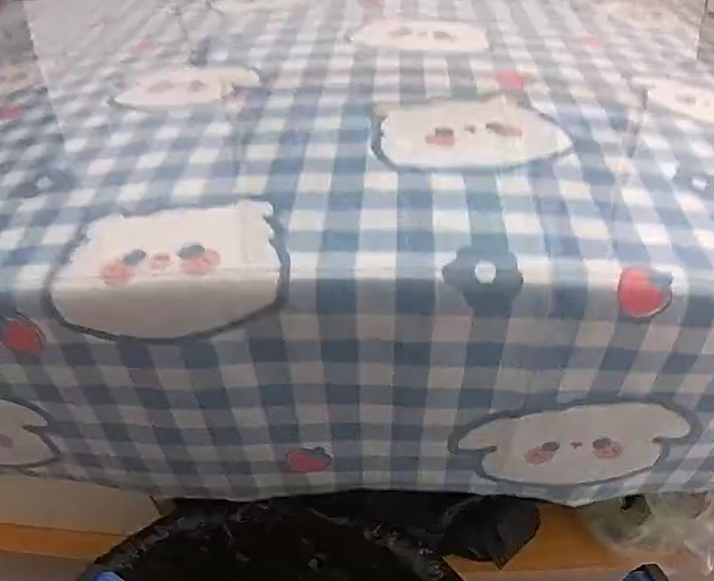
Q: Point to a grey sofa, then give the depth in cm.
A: This photo doesn't show any grey sofa.
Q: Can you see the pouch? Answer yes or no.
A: No.
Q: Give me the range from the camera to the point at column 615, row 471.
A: 31 centimetres.
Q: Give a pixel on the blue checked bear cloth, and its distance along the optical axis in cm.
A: column 364, row 199, 27 centimetres
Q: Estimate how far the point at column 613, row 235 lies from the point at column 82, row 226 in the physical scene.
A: 24 centimetres.
